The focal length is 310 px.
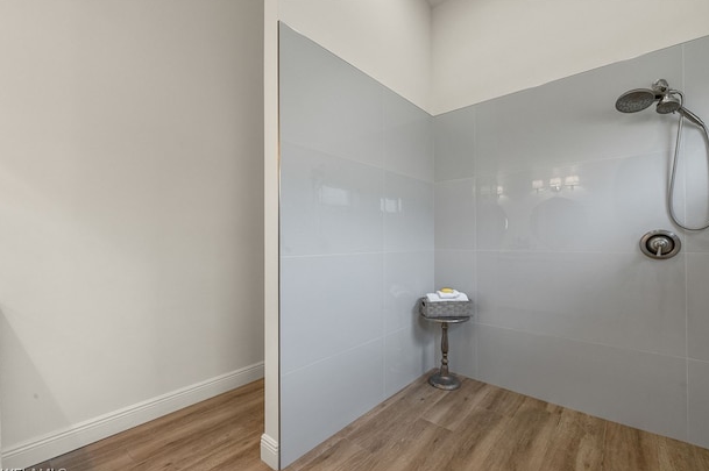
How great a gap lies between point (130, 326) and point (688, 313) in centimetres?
282

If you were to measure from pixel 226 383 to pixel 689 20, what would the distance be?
127 inches

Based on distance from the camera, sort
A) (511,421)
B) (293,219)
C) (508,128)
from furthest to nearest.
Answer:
(508,128) → (511,421) → (293,219)

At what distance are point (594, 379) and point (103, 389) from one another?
2609 millimetres

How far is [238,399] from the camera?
6.41 ft

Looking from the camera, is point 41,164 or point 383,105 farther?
point 383,105

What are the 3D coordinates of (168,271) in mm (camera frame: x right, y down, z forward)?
(-1088, 213, 1844)

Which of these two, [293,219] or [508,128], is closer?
[293,219]

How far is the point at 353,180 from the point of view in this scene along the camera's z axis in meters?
1.68

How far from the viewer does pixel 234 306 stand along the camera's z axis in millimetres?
2159

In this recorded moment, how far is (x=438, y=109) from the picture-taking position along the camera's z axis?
236 cm

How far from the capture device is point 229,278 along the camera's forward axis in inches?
84.2

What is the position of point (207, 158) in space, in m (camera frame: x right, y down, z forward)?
(-0.94, -0.49, 2.03)

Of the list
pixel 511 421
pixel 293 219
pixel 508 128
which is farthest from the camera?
pixel 508 128

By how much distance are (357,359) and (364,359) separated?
64mm

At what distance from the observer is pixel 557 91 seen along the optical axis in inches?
72.5

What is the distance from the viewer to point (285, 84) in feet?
4.53

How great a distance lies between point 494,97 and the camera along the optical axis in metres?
2.08

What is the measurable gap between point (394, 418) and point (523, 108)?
202 cm

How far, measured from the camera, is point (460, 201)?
221cm

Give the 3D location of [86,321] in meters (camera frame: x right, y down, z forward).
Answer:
(-1.32, 0.43, 1.55)

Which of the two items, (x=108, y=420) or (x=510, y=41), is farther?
(x=510, y=41)

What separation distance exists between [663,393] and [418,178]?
1.75 m
